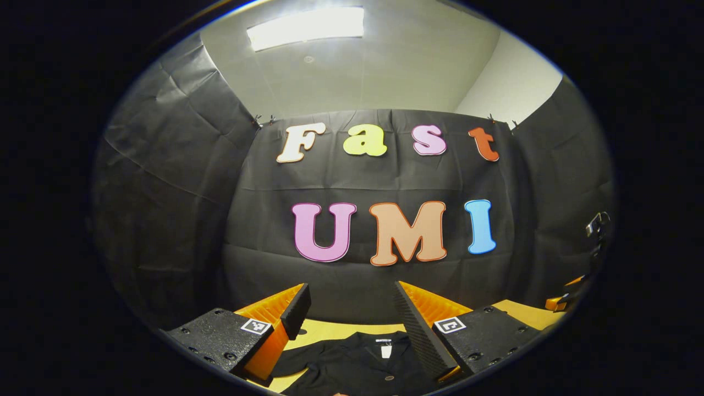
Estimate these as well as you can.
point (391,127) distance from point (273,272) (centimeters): 105.5
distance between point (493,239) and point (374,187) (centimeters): 62.2
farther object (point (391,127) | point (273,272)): point (391,127)
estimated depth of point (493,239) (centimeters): 55.7
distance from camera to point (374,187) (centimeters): 78.5
